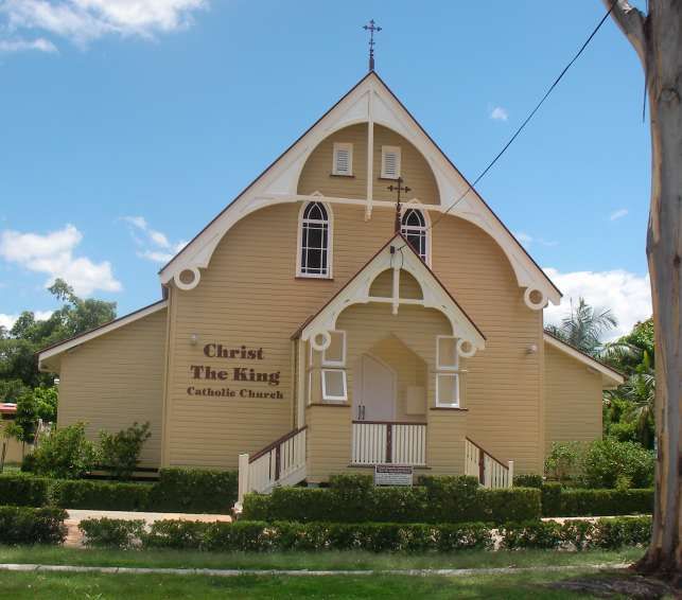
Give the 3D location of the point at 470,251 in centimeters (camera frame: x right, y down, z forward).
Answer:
(347, -130, 2394)

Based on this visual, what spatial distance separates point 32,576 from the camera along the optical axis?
12.2 m

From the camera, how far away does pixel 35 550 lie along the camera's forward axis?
47.6 feet

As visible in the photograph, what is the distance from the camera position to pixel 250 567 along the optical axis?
44.5 feet

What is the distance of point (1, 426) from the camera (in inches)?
1560

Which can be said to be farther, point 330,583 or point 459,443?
point 459,443

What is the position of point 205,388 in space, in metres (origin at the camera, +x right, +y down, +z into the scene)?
(-3.41, 2.23, 22.42)

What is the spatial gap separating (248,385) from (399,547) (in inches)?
300

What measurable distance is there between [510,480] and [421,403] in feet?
11.2

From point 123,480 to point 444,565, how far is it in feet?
37.2

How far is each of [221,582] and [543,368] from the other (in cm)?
1365

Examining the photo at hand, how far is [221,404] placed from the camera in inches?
883

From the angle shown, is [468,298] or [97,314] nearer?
[468,298]

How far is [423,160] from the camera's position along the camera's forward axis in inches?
943

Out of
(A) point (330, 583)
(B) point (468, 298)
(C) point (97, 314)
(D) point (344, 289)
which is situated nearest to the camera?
(A) point (330, 583)

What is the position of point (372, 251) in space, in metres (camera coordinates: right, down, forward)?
(0.84, -1.28, 23.64)

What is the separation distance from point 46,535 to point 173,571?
364 cm

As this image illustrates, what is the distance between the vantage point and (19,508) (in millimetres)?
15672

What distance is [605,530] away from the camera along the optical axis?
1669 cm

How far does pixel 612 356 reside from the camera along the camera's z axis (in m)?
45.8

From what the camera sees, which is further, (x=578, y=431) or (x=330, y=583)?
(x=578, y=431)

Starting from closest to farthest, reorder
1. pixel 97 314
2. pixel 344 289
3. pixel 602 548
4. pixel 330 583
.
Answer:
pixel 330 583, pixel 602 548, pixel 344 289, pixel 97 314

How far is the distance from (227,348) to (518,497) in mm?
8318
